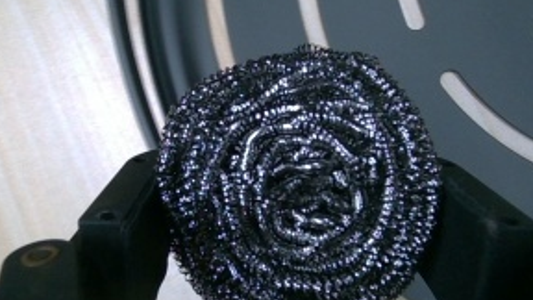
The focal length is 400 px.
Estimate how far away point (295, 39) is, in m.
0.17
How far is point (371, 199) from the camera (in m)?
0.06
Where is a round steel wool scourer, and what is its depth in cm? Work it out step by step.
Position in the image: (300, 182)
Edges: (172, 227), (434, 154)
Size in pixels = √((434 − 172)² + (227 − 154)²) = 272 px
Physical size ≈ 4.6 cm
Depth = focal length × physical size / size in pixels = 400 × 4.6 / 272 = 6.8 cm
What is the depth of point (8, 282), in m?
0.06
